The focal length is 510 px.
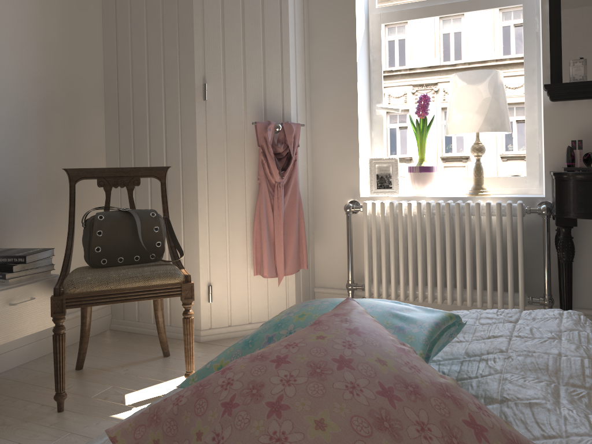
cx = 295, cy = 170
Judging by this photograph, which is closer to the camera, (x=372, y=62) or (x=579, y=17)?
(x=579, y=17)

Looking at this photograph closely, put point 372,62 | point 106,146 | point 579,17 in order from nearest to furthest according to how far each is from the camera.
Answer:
point 579,17 → point 106,146 → point 372,62

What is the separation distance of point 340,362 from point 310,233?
2.45 meters

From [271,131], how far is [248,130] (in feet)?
0.41

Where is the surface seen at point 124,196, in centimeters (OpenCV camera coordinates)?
(-94, 14, 279)

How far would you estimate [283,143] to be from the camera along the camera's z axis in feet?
8.89

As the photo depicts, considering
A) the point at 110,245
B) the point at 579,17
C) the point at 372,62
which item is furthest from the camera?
the point at 372,62

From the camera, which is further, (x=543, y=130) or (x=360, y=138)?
(x=360, y=138)

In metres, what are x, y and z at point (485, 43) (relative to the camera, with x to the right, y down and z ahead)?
(1.07, -0.71, 2.86)

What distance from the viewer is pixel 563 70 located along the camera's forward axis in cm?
248

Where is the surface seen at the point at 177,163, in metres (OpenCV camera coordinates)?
(-0.61, -0.03, 2.63)

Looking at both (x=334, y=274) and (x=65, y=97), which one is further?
(x=334, y=274)

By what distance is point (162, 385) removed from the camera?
2062mm

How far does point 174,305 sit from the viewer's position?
2658 millimetres

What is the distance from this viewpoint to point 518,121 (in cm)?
280

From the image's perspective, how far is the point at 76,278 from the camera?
6.28 feet

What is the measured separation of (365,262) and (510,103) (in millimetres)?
1185

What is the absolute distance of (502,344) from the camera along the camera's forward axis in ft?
2.99

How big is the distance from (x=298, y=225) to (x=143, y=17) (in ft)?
4.56

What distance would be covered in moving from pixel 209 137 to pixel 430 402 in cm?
222

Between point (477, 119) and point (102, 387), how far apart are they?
2106mm

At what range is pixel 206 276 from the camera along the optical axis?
2.60 meters

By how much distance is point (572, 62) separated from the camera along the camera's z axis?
2.43m
